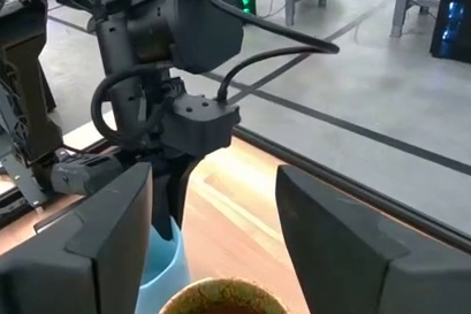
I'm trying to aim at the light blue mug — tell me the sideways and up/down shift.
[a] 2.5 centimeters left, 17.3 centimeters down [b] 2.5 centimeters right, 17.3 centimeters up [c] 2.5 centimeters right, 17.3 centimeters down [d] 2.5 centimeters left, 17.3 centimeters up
a
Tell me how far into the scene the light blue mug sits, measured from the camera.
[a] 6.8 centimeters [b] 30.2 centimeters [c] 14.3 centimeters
b
